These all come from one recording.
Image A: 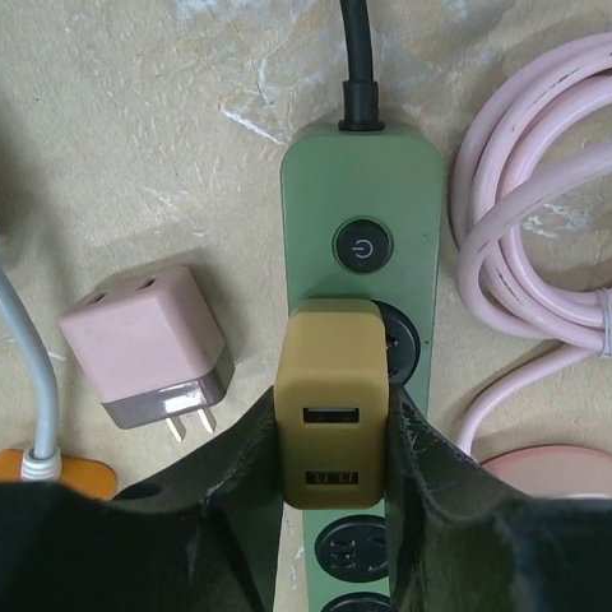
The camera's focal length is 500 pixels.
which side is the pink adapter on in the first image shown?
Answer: left
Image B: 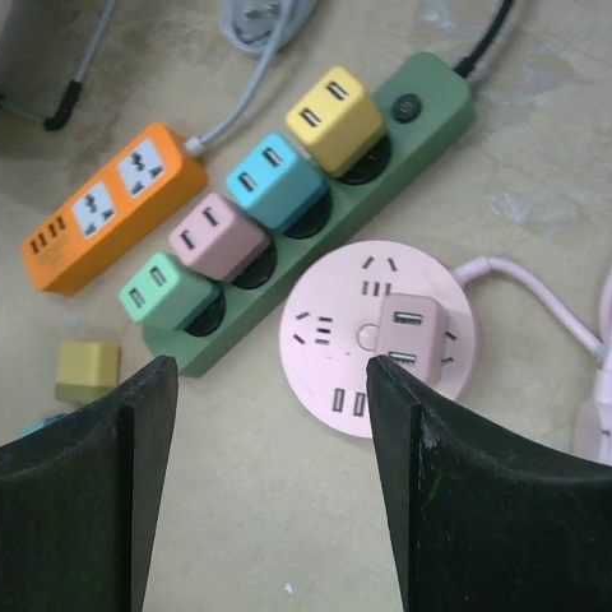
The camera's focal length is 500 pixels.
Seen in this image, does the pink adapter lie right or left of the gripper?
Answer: right
